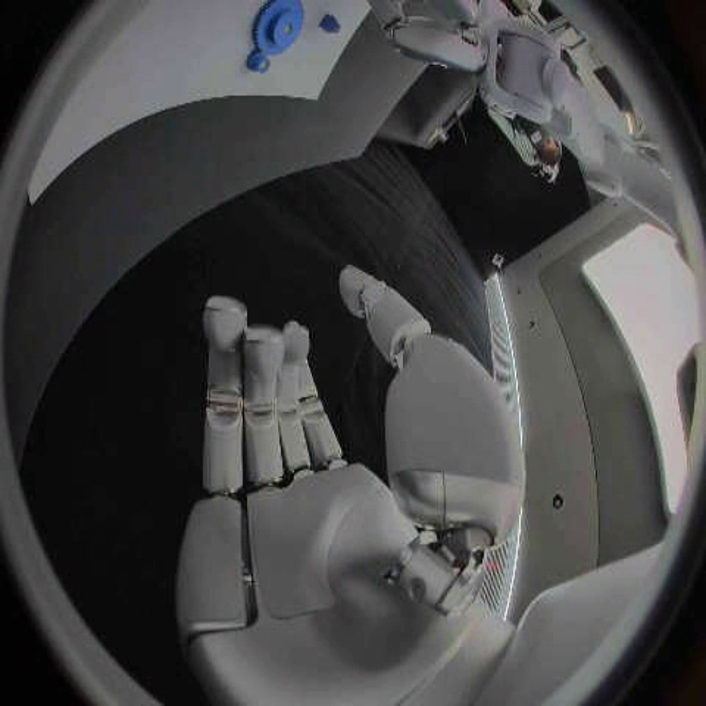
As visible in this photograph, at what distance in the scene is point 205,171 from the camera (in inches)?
7.17

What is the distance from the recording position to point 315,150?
38.4 cm

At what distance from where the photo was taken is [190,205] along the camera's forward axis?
0.20 metres

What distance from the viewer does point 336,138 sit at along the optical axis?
1.339ft
